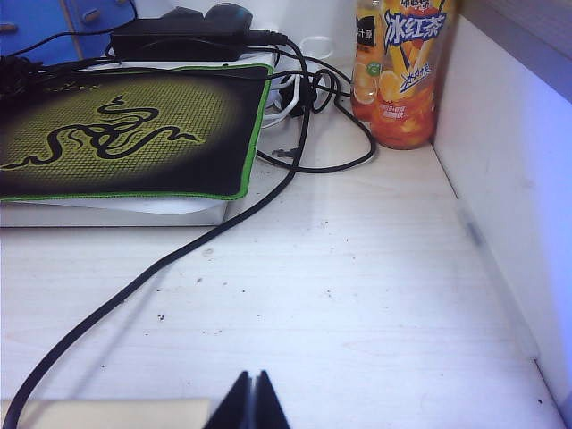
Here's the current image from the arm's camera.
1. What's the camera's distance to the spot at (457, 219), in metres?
0.352 m
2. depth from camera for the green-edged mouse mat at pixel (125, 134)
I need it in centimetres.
34.2 cm
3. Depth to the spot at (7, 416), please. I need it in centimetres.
21.7 cm
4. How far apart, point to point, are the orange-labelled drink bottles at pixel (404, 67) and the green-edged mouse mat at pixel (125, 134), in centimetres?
26.9 cm
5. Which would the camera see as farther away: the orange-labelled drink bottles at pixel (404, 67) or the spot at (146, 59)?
The spot at (146, 59)
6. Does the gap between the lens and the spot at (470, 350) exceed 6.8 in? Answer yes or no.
Yes
